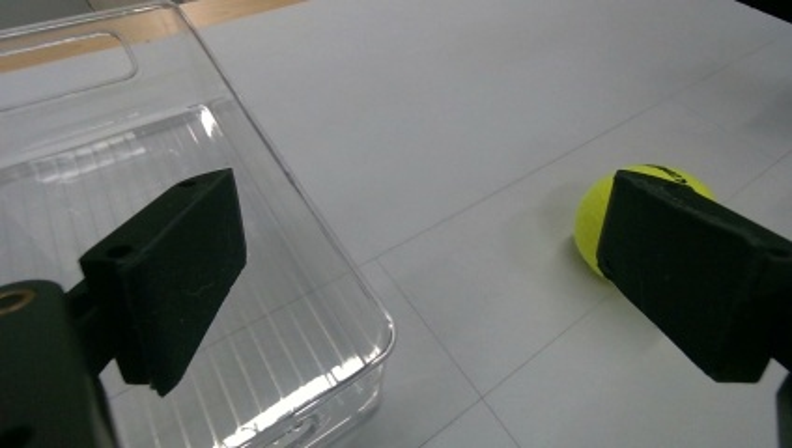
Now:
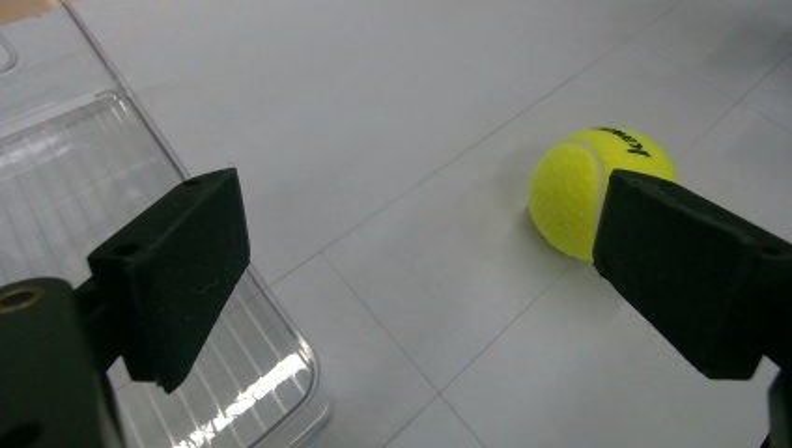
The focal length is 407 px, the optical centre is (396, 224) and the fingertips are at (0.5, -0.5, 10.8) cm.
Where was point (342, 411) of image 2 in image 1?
[390, 404]
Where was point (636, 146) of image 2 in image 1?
[680, 180]
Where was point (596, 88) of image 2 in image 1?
[638, 137]
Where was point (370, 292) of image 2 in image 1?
[421, 298]
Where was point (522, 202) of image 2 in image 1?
[566, 232]
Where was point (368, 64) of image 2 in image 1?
[430, 99]
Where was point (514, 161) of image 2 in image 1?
[559, 195]
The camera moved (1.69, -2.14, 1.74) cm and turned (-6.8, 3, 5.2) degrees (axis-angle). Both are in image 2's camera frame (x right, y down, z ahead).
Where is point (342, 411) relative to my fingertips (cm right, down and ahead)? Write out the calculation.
Match in image 1: (390, 404)
Lens distortion: small
With the camera's turn undone = (390, 404) rotated by (6.8, -3, -5.2) degrees = (383, 350)
Disparity in y = 350 - 411 = -61 px
Pixels from centre = 350 - 224 = 126 px
Depth = (focal length × move down - pixels from centre × move ahead) / disparity = (407 × (-2.14) - 126 × 1.74) / (-61) = (-870.98 - 219.24) / (-61) = -1090.22 / (-61) = 17.9 cm
Right of the camera = (x - centre x) × depth / focal length = (342 - 396) × 17.9 / 407 = -2.4 cm
Down from the camera = (y - centre y) × depth / focal length = (411 - 224) × 17.9 / 407 = 8.2 cm
Offset = (right, down, depth) - fingertips = (-2.4, 8.2, 17.9) - (0.5, -0.5, 10.8) = (-2.9, 8.7, 7.1) cm
Is that point where the fingertips would close? no
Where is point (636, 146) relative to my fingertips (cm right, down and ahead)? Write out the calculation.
Match in image 1: (680, 180)
Lens distortion: small
With the camera's turn undone = (680, 180) rotated by (6.8, -3, -5.2) degrees = (648, 108)
Disparity in y = 108 - 146 = -38 px
Pixels from centre = 108 - 224 = -116 px
Depth = (focal length × move down - pixels from centre × move ahead) / disparity = (407 × (-2.14) - (-116) × 1.74) / (-38) = (-870.98 - (-201.84)) / (-38) = -669.14 / (-38) = 17.6 cm
Right of the camera = (x - centre x) × depth / focal length = (636 - 396) × 17.6 / 407 = 10.4 cm
Down from the camera = (y - centre y) × depth / focal length = (146 - 224) × 17.6 / 407 = -3.4 cm
Offset = (right, down, depth) - fingertips = (10.4, -3.4, 17.6) - (0.5, -0.5, 10.8) = (9.9, -2.9, 6.8) cm
Is that point where the fingertips would close? no
